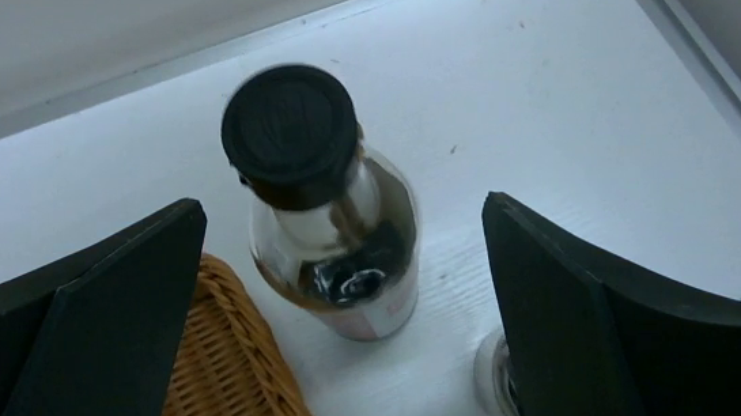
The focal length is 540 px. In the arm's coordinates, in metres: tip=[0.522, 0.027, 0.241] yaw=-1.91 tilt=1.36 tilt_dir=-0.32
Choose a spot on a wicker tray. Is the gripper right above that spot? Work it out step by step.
Wicker tray: at (235, 405)
Spot straight below the gripper: (342, 208)
Error right in the image ≈ -0.093 m
Error up in the image ≈ -0.046 m
Image right, in the arm's axes = (cos(yaw), sin(yaw)) = (cos(-1.91), sin(-1.91)) = (-0.333, -0.943)
Image up, in the arm's axes = (-sin(yaw), cos(yaw)) = (0.943, -0.333)
Move = error right * image right + error up * image up = -0.093 * (-0.333, -0.943) + (-0.046) * (0.943, -0.333) = (-0.012, 0.103) m
New position = tip + move = (0.522, 0.027) + (-0.012, 0.103) = (0.510, 0.130) m
Distance to move = sqrt((-0.012)^2 + 0.103^2) = 0.104 m
Lined up (within 0.02 m)? 0.104 >= 0.02, so no
